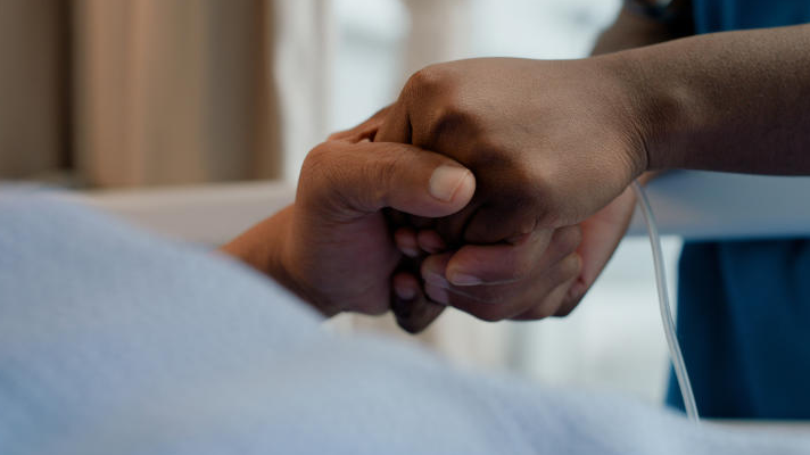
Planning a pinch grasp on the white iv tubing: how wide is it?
0.004m
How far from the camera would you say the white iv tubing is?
0.541m
